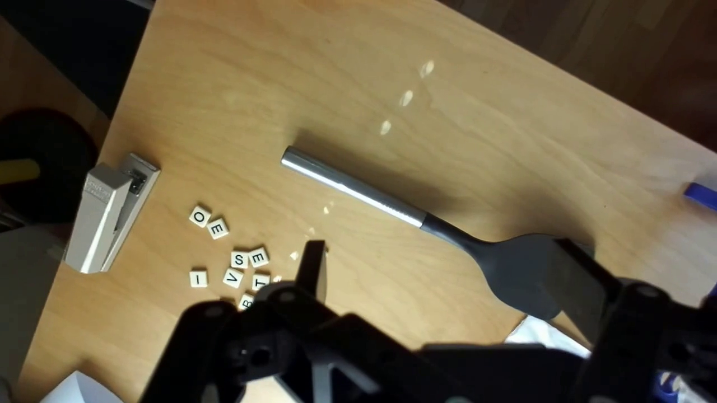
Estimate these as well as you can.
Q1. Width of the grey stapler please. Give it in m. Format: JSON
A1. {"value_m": 0.060}

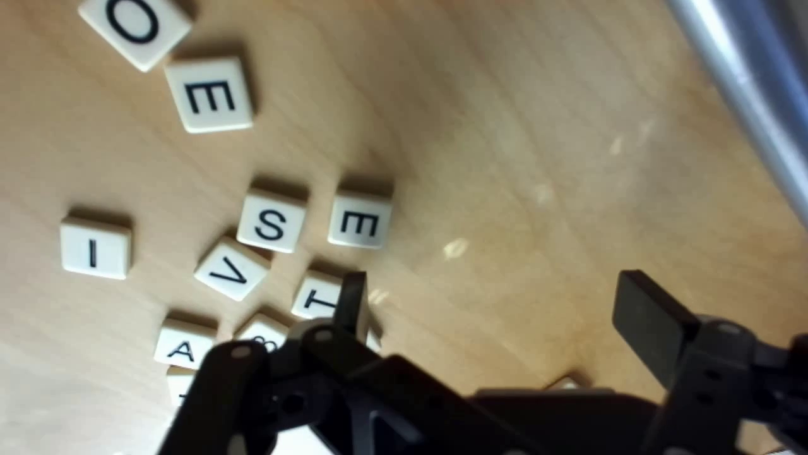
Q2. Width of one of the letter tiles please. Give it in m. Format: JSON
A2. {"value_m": 0.019}

